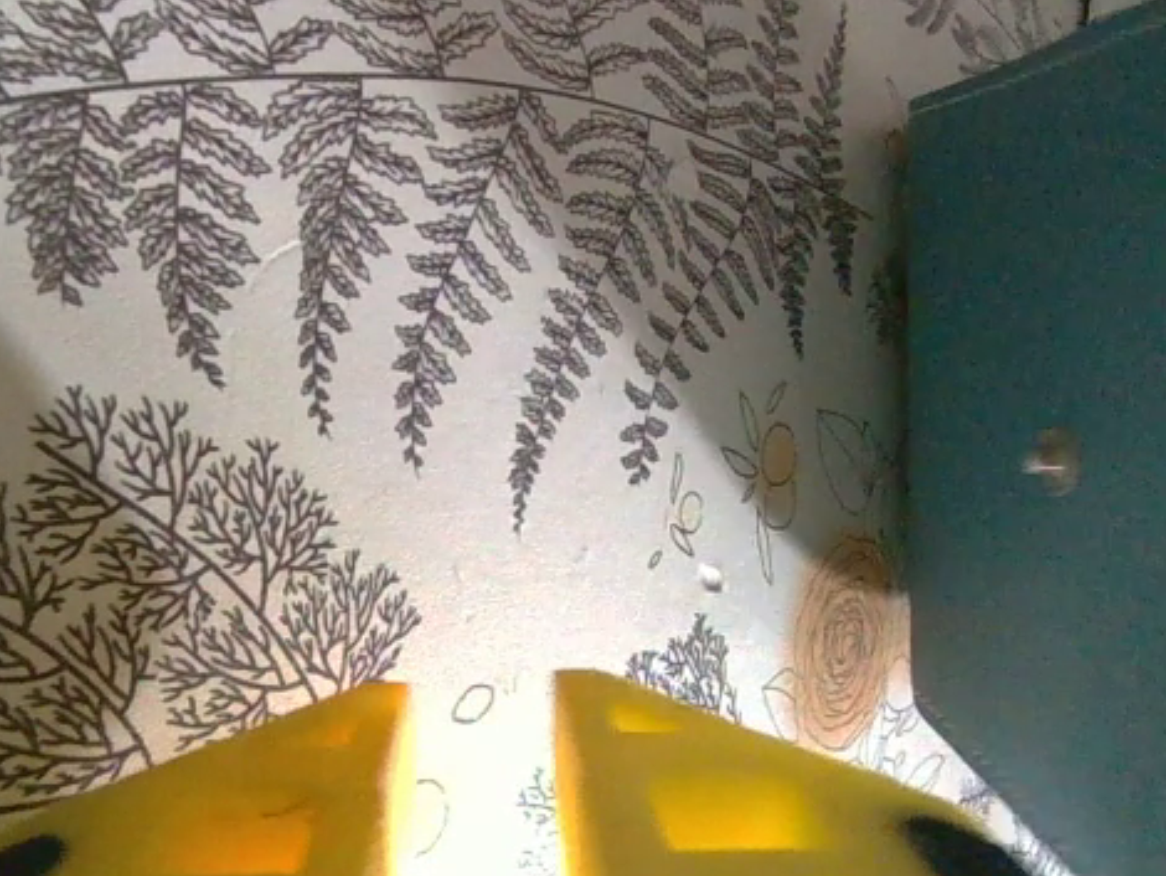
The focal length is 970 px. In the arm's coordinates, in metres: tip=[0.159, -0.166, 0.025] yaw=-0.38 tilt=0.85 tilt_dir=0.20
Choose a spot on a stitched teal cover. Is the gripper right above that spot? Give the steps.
Stitched teal cover: at (1077, 174)
Where the gripper would land: (394, 687)
Gap right in the picture: about 0.075 m
Gap up in the picture: about 0.056 m
Picture right, in the arm's axes = (cos(yaw), sin(yaw)) = (cos(-0.38), sin(-0.38)) = (0.929, -0.371)
Picture up, in the arm's axes = (-sin(yaw), cos(yaw)) = (0.371, 0.929)
Move = gap right * picture right + gap up * picture up = 0.075 * (0.929, -0.371) + 0.056 * (0.371, 0.929) = (0.090, 0.024) m
Goal = tip + move = (0.159, -0.166) + (0.090, 0.024) = (0.249, -0.142) m
Distance to move = sqrt(0.090^2 + 0.024^2) = 0.093 m
Lined up (within 0.02 m)? 0.093 >= 0.02, so no
